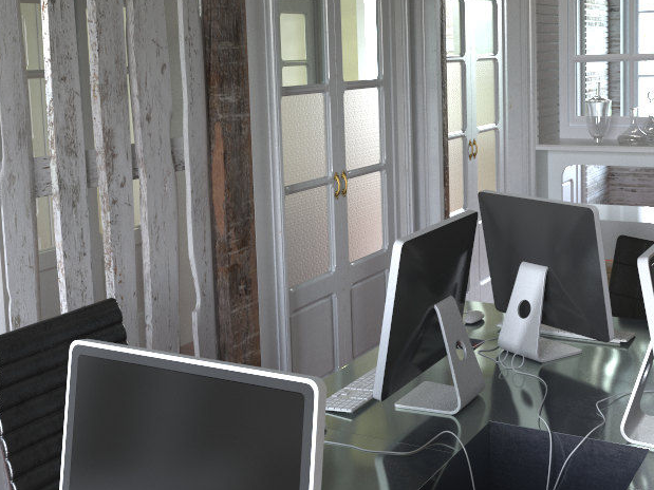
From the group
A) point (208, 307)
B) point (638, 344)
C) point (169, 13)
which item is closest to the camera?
point (638, 344)

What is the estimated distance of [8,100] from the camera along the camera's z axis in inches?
104

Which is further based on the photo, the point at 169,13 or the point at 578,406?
the point at 169,13

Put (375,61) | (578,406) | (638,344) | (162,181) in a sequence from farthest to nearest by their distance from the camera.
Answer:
(375,61), (162,181), (638,344), (578,406)

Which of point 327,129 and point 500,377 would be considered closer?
point 500,377

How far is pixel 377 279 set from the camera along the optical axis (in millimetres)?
4638

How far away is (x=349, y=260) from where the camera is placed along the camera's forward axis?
439 cm

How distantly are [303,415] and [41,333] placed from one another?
1.25 metres

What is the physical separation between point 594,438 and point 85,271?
1.60m

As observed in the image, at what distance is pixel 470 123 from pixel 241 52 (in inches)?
91.4

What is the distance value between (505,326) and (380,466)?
88cm

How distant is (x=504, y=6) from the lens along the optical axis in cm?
579

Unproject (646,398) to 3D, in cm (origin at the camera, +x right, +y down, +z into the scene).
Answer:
(85, 41, 250)

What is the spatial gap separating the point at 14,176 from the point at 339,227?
1.83 m

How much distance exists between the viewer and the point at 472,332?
3146 mm

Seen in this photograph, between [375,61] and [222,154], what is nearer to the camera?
[222,154]

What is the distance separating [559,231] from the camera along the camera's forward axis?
2737mm

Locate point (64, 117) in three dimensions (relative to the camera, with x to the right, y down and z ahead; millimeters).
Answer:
(-787, -384, 2831)

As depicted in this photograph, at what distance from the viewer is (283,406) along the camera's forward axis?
1.37 metres

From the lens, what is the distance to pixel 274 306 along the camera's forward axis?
3.79 m

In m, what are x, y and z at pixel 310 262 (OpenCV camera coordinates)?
(-0.07, 0.07, 4.10)

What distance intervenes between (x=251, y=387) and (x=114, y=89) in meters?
1.83

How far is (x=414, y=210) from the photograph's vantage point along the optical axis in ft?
15.8
